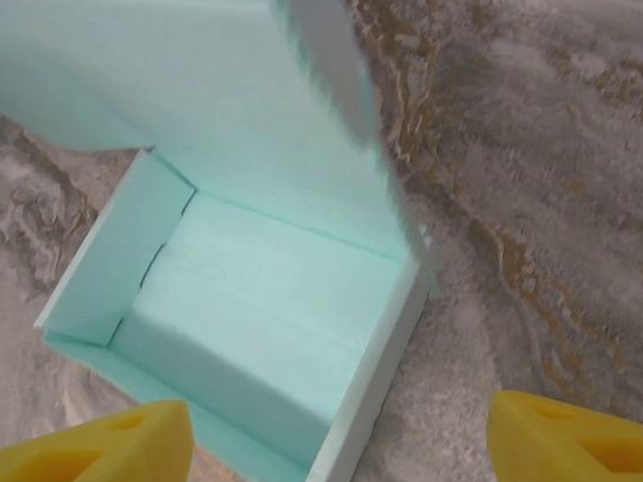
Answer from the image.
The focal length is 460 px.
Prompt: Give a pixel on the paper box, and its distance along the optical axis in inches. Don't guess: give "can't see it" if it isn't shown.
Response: (x=273, y=326), 8.5 inches

